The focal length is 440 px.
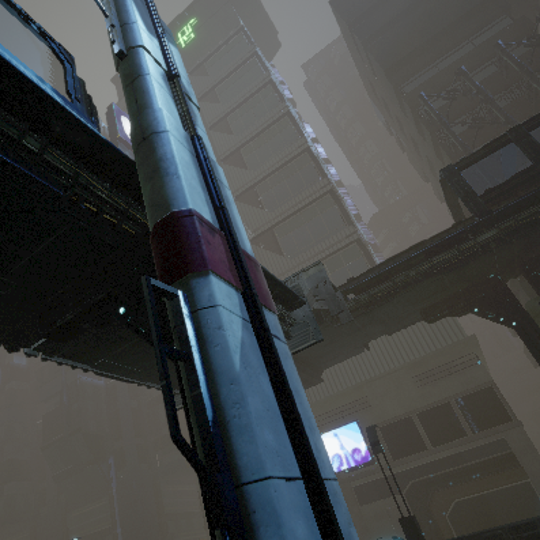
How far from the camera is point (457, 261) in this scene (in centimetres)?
1936

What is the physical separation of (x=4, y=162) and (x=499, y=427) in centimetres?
3085

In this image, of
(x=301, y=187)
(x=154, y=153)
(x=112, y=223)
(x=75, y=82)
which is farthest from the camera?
(x=301, y=187)

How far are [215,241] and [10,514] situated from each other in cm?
4930

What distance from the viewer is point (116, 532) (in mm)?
36652

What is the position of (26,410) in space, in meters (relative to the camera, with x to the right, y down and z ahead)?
(-29.70, 16.99, 48.15)

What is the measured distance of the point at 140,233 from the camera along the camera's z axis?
289 inches

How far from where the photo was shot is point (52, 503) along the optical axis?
42.1 metres

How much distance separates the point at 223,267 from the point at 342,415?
3278 cm

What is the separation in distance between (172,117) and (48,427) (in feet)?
148

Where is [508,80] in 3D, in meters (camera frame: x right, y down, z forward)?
(15.92, -12.87, 33.74)

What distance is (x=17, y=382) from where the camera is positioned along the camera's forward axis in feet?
161

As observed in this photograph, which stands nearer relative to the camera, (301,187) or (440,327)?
(440,327)

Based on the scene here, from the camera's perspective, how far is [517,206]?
18.5 m

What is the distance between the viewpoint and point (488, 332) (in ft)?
220

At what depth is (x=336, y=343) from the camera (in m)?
22.5

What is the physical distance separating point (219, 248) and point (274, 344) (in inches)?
61.4

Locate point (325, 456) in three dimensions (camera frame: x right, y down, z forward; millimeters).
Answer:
(690, 2446, 5712)

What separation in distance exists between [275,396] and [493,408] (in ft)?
93.6

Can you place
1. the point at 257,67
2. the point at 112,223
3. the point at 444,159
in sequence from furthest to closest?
the point at 257,67
the point at 444,159
the point at 112,223

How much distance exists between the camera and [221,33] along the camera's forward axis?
5934 centimetres

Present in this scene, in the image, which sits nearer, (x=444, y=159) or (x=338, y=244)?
(x=444, y=159)

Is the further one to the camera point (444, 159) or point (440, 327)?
point (444, 159)
